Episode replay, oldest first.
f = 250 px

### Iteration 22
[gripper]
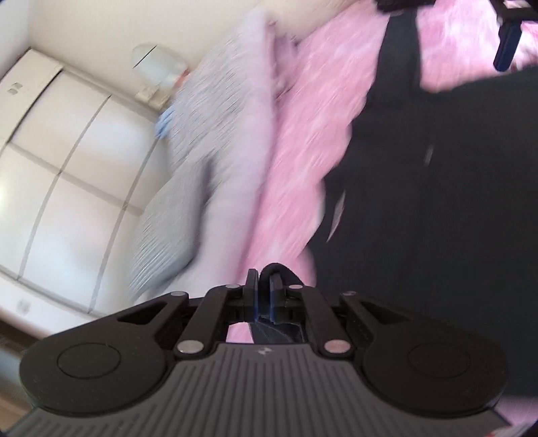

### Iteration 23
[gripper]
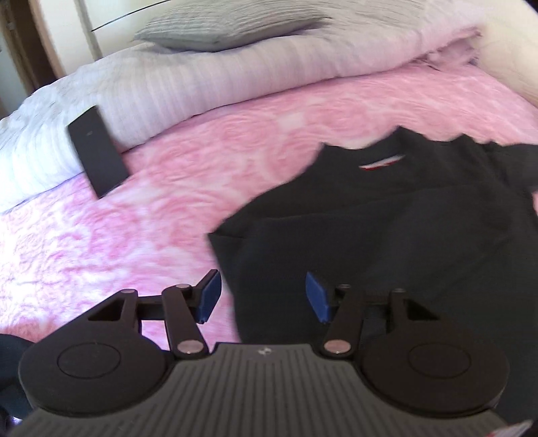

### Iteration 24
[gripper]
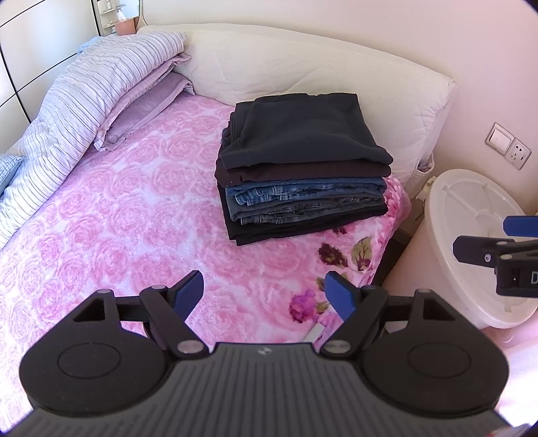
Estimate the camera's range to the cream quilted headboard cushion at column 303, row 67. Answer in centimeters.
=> 59.7
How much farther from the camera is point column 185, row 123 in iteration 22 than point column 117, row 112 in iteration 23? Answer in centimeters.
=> 69.6
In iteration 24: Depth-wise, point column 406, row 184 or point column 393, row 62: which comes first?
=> point column 393, row 62
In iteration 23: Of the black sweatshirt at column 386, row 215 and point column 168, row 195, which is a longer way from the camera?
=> point column 168, row 195
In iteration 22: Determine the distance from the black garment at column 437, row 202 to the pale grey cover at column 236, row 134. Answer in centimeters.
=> 56.6
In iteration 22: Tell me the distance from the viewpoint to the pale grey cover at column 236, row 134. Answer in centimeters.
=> 69.2
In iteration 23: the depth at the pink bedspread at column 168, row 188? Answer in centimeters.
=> 33.1
